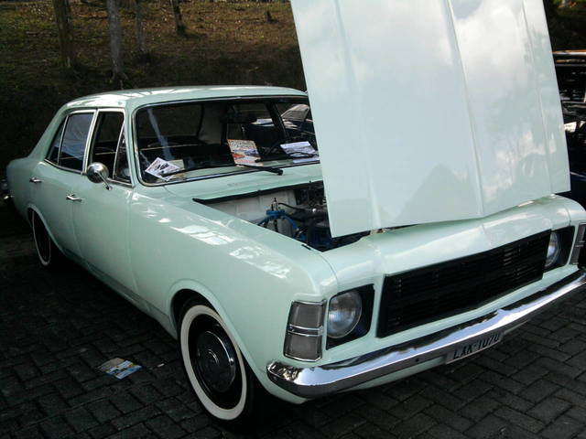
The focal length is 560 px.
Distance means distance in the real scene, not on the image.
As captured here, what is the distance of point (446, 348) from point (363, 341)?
40 cm

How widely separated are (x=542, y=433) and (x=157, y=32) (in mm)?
13763

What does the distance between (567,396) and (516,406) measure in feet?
1.04

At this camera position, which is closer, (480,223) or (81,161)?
(480,223)

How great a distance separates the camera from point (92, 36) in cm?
1319

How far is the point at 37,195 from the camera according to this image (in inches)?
194

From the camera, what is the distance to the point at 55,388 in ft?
11.1

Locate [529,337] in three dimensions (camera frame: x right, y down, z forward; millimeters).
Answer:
(1606, 804, 3809)

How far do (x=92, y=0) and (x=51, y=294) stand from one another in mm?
12656

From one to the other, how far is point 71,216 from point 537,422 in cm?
343

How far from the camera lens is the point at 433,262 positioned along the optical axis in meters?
2.60

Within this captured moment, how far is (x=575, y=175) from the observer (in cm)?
450

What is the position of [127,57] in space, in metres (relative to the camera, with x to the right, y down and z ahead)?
(-3.65, -3.59, 12.41)

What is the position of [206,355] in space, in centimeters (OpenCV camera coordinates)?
(-46, 73, 300)

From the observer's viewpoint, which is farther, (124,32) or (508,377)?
(124,32)

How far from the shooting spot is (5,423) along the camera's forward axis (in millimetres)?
3051

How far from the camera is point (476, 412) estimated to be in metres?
3.00

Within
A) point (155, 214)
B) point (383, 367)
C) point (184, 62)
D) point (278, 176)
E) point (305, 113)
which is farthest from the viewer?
point (184, 62)

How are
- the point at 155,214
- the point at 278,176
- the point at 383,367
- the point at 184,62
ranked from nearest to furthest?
1. the point at 383,367
2. the point at 155,214
3. the point at 278,176
4. the point at 184,62

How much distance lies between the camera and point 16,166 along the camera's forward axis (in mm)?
5426

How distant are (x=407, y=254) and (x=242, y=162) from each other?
1.76 m

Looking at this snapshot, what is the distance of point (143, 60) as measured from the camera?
39.5 ft

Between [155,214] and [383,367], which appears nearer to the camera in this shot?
[383,367]
